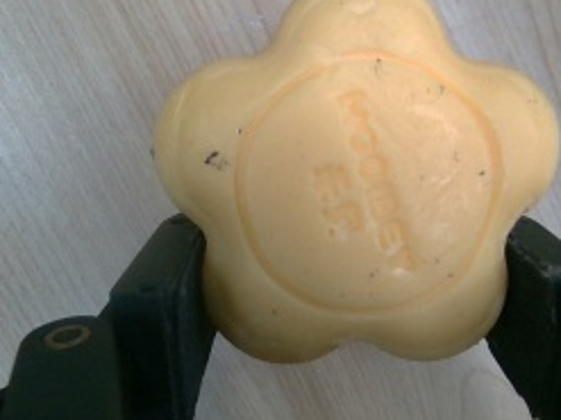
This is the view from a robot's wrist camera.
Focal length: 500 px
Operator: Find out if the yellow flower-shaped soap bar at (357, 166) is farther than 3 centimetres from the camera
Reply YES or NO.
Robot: YES
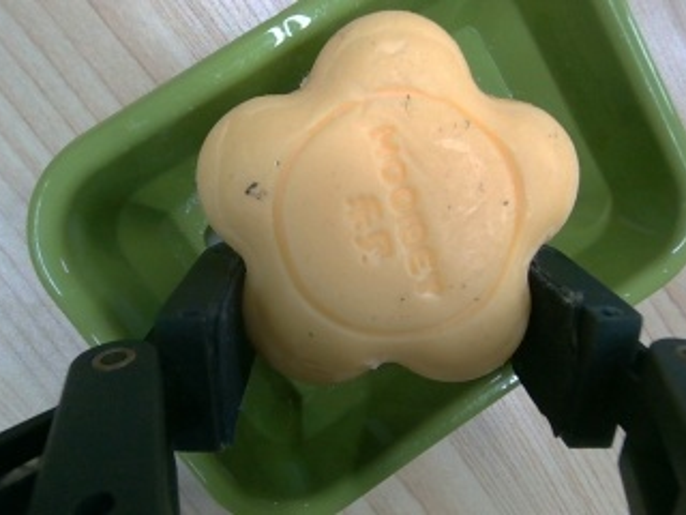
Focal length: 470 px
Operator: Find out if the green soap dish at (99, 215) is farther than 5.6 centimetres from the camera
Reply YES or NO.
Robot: YES
